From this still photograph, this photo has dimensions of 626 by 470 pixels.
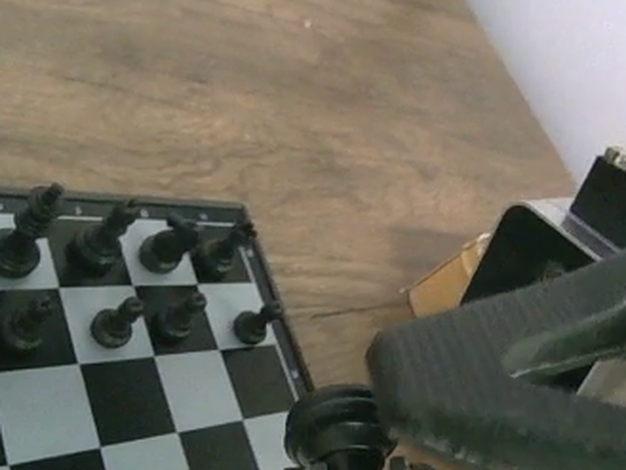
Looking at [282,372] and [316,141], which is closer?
[282,372]

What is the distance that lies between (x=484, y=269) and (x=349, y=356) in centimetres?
20.9

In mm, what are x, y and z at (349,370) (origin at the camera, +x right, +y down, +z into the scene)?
(19, 70, 386)

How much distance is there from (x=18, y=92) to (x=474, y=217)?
0.336 m

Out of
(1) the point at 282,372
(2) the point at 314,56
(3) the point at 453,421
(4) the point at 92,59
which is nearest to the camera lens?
(3) the point at 453,421

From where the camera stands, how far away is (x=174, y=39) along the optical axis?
45.0 centimetres

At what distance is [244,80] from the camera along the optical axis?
472mm

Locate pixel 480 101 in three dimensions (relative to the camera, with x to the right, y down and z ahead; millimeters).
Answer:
(156, -124, 686)

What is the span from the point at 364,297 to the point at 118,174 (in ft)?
0.498

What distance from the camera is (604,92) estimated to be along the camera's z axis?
2.483 ft

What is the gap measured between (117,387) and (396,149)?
1.040 feet

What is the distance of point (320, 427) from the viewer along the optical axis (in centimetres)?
9.6

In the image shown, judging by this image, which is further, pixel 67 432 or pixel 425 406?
pixel 67 432

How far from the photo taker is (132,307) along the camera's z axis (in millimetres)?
278

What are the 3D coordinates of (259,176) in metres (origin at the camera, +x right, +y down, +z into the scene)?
(-0.030, -0.034, 0.429)

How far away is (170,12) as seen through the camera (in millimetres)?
462

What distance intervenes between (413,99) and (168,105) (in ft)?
0.829

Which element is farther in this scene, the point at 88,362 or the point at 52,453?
the point at 88,362

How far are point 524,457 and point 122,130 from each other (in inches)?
13.11

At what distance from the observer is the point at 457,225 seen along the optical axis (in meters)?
0.536

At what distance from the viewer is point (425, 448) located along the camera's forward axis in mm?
83

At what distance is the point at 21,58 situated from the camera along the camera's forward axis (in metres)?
0.367

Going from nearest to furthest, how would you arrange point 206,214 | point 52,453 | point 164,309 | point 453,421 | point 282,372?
point 453,421 → point 52,453 → point 164,309 → point 282,372 → point 206,214
